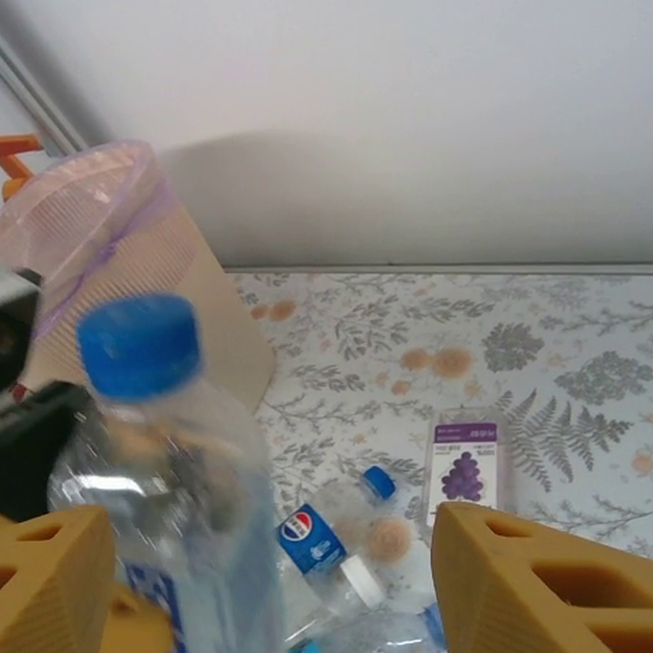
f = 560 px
Give the sideways direction in the photo in which the blue cap at (140, 351) must be moved to align with the gripper.
Options: left | right
=> right
Along the image's horizontal axis, which side of the jaws does the bottle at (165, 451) fall on?
Options: left | right
=> left
Tell me whether the bottle needs to go down or up in the image to reach the blue cap at (140, 351).
Options: up | down
=> up
